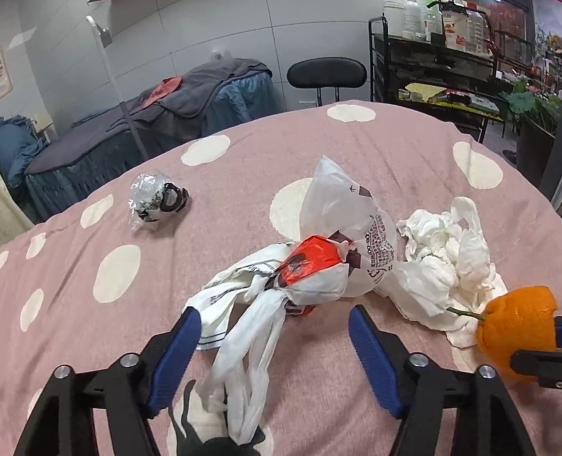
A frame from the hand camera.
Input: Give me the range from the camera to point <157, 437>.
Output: Point <157, 437> sits about 0.104 m away.
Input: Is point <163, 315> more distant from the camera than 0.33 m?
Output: No
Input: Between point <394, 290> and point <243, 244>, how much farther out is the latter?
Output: Around 0.041 m, I think.
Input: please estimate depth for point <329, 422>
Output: Around 0.101 m.
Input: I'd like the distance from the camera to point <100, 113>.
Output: Its depth is about 1.424 m.
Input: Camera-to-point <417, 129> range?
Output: It's 0.268 m away.
